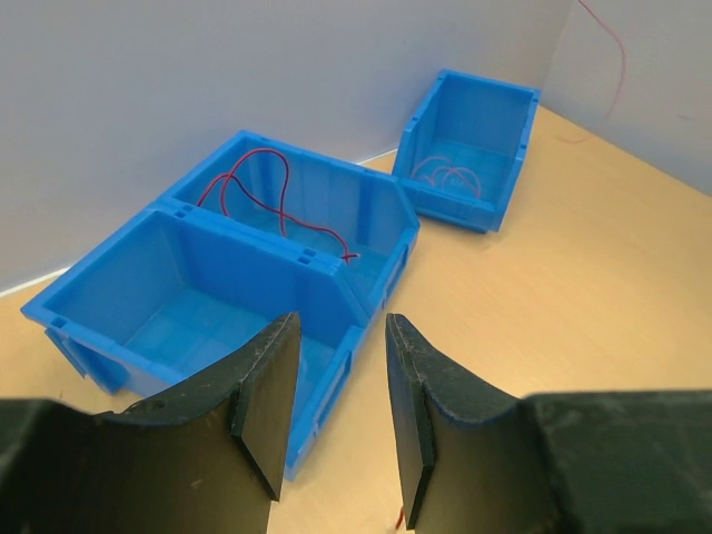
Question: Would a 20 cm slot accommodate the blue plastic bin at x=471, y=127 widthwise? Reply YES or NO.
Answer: YES

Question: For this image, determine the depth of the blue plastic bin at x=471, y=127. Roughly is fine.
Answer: 70 cm

